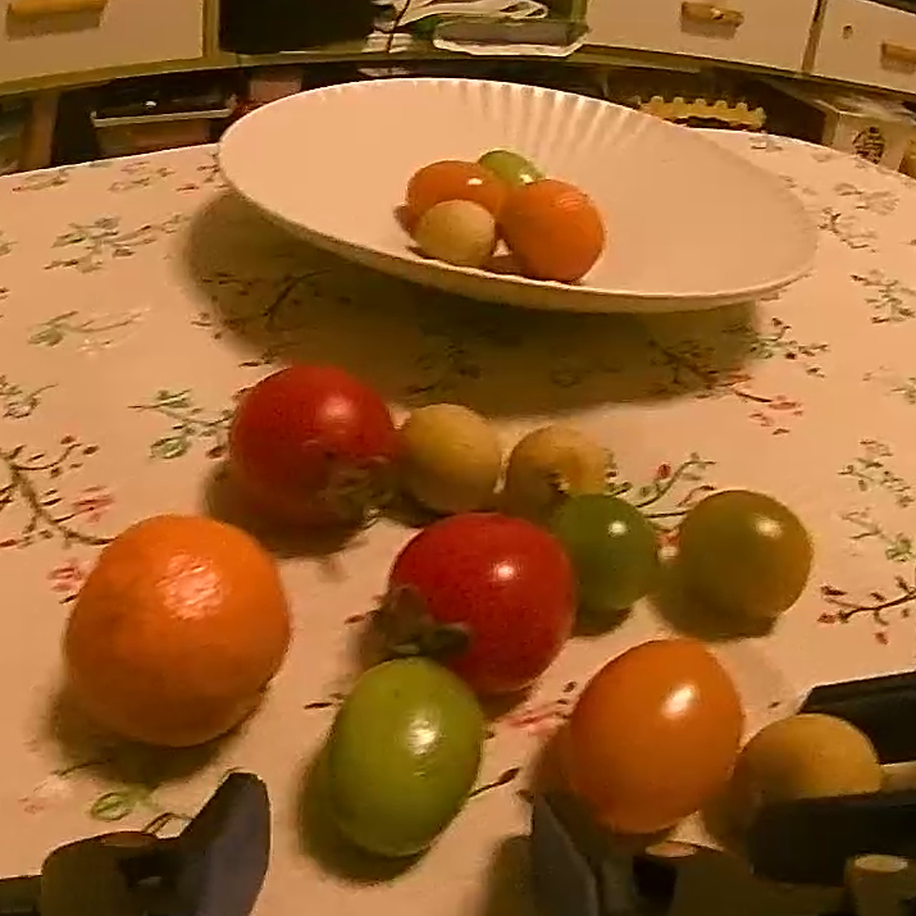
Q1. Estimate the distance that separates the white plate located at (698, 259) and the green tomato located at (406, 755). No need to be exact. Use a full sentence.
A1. As the crow flies, the white plate located at (698, 259) to the green tomato located at (406, 755) is 0.24 m.

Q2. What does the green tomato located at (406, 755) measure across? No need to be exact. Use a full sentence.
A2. The real-world width of the green tomato located at (406, 755) is close to 0.03 m.

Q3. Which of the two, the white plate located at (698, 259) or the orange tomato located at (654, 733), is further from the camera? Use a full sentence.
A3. When the white plate located at (698, 259) and the orange tomato located at (654, 733) are compared by camera distance, the farther is the white plate.

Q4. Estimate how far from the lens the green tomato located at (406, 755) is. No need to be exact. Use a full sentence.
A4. As far as I can tell, the green tomato located at (406, 755) is 0.16 m from the camera.

